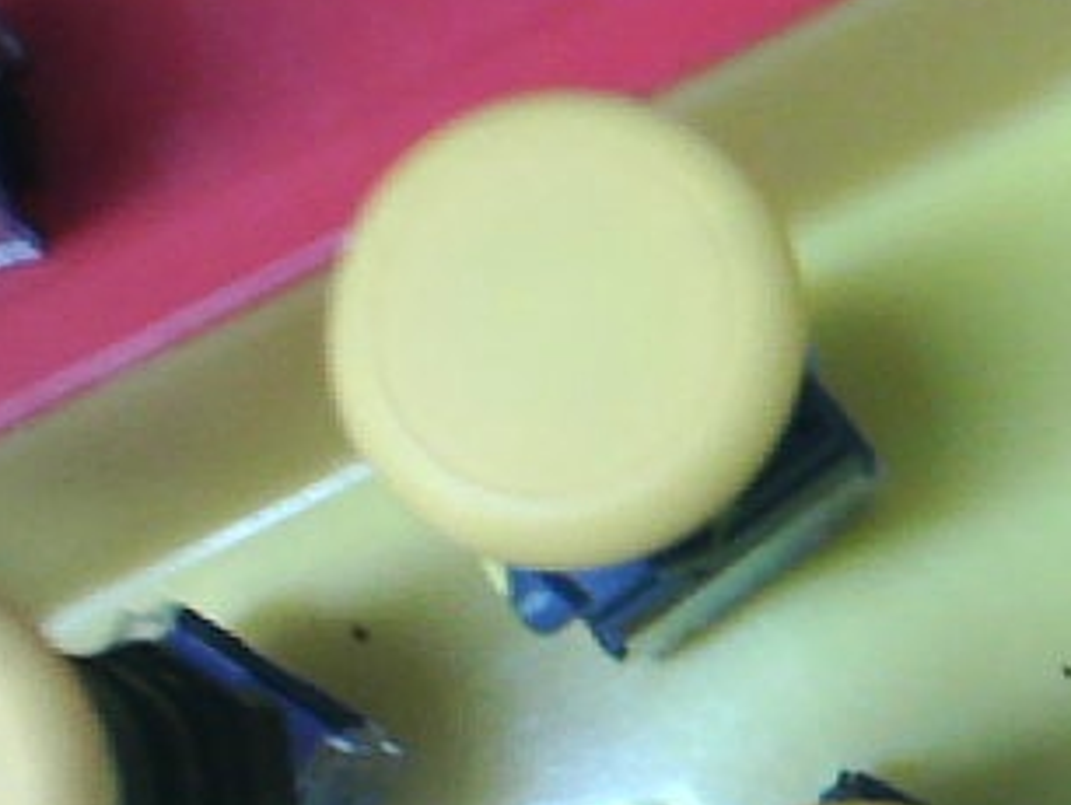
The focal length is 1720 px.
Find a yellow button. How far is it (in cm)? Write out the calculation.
Location: (565, 309)
Edges: (399, 163), (731, 495)
Apparent size = sqrt((731 - 399)^2 + (495 - 163)^2) = 470 px
Real size ≈ 3.9 cm
Distance from the camera = focal length * real size / apparent size = 1720 * 3.9 / 470 = 14.3 cm
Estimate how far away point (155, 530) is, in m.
0.21
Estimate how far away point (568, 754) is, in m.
0.21
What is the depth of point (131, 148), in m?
0.23
